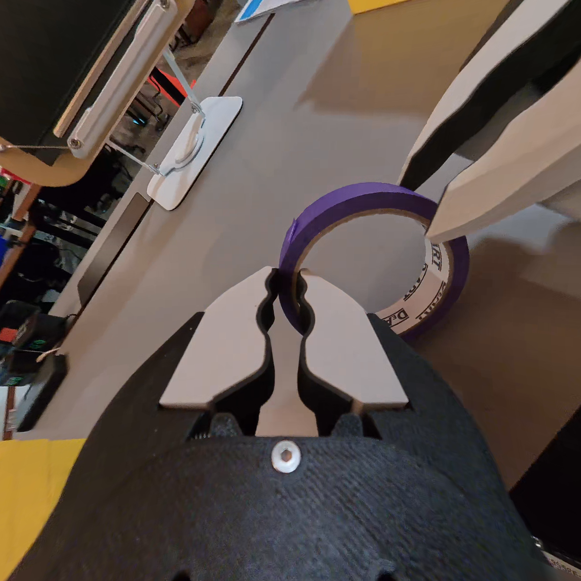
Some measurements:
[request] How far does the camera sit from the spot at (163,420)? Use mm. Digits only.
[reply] 60
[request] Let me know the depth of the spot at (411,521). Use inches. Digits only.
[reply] 1.6
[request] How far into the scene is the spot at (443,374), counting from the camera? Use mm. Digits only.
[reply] 149
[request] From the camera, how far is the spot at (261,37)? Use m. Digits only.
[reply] 0.447
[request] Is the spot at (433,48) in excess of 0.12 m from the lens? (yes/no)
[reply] Yes
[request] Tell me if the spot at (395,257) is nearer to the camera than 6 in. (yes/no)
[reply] No
